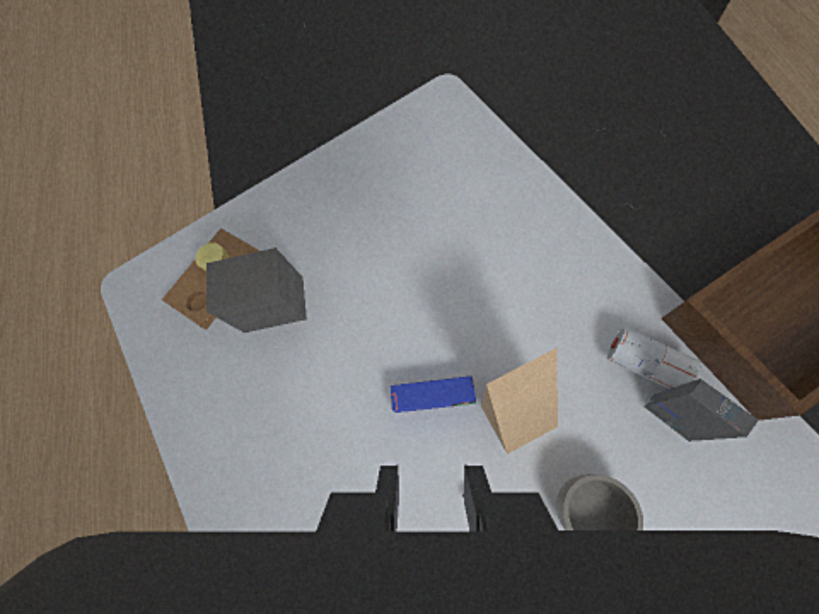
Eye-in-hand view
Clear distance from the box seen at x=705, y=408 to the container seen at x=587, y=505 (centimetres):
5.6 centimeters
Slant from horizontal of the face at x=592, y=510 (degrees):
0 degrees
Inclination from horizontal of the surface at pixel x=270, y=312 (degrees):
90 degrees
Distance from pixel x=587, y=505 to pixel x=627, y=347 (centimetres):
10.7 centimeters
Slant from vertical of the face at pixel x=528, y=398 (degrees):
21 degrees
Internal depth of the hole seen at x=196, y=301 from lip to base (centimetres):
0.6 centimeters
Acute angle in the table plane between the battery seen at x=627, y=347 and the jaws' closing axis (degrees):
30 degrees
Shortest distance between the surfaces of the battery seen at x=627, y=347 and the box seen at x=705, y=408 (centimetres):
0.5 centimeters
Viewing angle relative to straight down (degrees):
21 degrees
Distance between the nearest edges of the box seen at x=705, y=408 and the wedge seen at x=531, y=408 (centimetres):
6.0 centimeters
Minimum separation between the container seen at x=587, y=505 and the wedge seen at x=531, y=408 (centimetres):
3.2 centimeters
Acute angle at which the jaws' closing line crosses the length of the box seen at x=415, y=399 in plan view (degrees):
5 degrees
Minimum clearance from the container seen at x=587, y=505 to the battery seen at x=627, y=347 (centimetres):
7.3 centimeters
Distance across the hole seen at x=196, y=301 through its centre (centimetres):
1.8 centimeters
